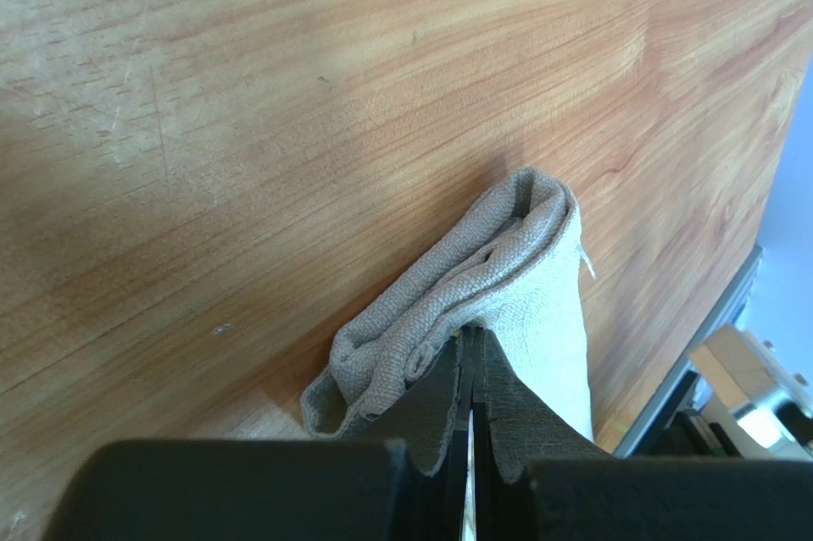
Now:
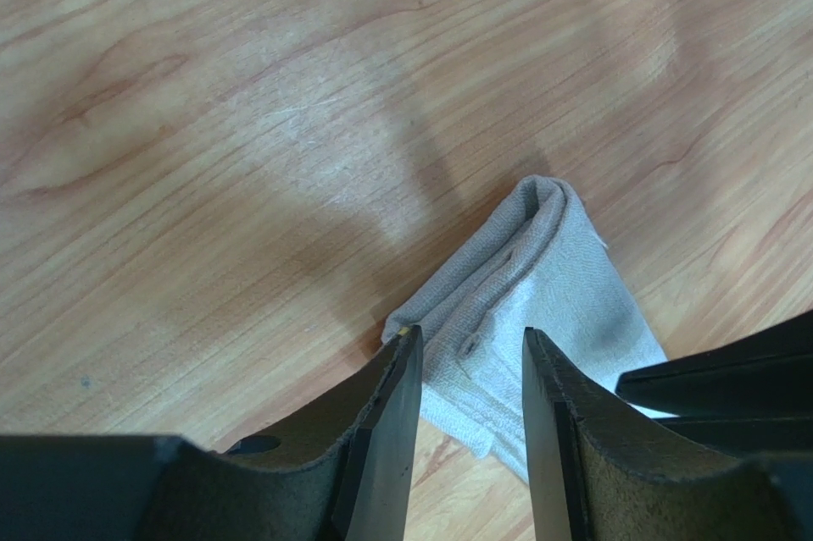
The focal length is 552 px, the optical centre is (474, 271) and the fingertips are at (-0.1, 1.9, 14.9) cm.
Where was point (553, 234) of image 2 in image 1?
[546, 245]
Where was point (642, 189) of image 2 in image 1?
[590, 194]
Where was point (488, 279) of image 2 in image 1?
[456, 280]
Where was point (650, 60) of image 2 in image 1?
[625, 52]
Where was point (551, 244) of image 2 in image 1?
[541, 256]
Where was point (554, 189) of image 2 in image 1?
[556, 190]
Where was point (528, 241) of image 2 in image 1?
[516, 246]
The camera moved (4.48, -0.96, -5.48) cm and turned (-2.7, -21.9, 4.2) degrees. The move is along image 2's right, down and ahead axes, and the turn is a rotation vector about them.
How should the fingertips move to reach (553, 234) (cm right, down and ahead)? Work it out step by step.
Match in image 1: (546, 245)
Lens distortion: small
Corrected for the turn = (546, 245) rotated by (2.7, 21.9, -4.2) degrees = (781, 199)
Shift in x = 781 - 553 = 228 px
Pixels from centre = 781 - 474 = 307 px
Depth = (focal length * move right - pixels from centre * move ahead) / shift = (552 * 4.48 - 307 * (-5.48)) / 228 = (2472.96 - (-1682.36)) / 228 = 4155.32 / 228 = 18.2 cm
Right of the camera = (x - centre x) * depth / focal length = (553 - 474) * 18.2 / 552 = 2.6 cm
Down from the camera = (y - centre y) * depth / focal length = (234 - 271) * 18.2 / 552 = -1.2 cm
From the fingertips = (right, down, depth) - fingertips = (2.6, -1.2, 18.2) - (-0.1, 1.9, 14.9) = (2.7, -3.1, 3.3) cm
If I closed now, would that point be between the fingertips? no
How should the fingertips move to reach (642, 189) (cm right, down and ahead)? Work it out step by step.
Match in image 1: (590, 194)
Lens distortion: small
Corrected for the turn = (590, 194) rotated by (2.7, 21.9, -4.2) degrees = (836, 132)
Shift in x = 836 - 642 = 194 px
Pixels from centre = 836 - 474 = 362 px
Depth = (focal length * move right - pixels from centre * move ahead) / shift = (552 * 4.48 - 362 * (-5.48)) / 194 = (2472.96 - (-1983.76)) / 194 = 4456.72 / 194 = 23.0 cm
Right of the camera = (x - centre x) * depth / focal length = (642 - 474) * 23.0 / 552 = 7.0 cm
Down from the camera = (y - centre y) * depth / focal length = (189 - 271) * 23.0 / 552 = -3.4 cm
From the fingertips = (right, down, depth) - fingertips = (7.0, -3.4, 23.0) - (-0.1, 1.9, 14.9) = (7.1, -5.3, 8.1) cm
If I closed now, would that point be between the fingertips? no
